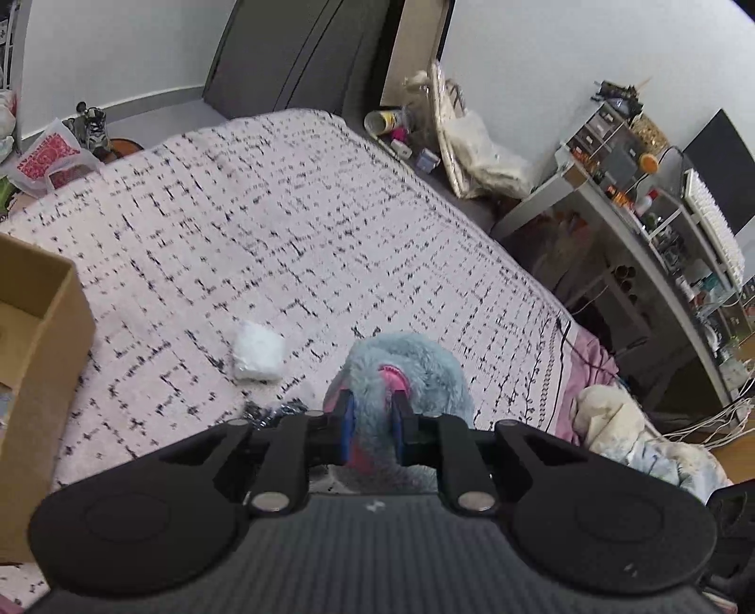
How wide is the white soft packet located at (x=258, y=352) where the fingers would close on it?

43mm

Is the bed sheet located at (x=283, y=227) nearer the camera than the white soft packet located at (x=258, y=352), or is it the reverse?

The white soft packet

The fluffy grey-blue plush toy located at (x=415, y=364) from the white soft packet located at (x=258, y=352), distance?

153mm

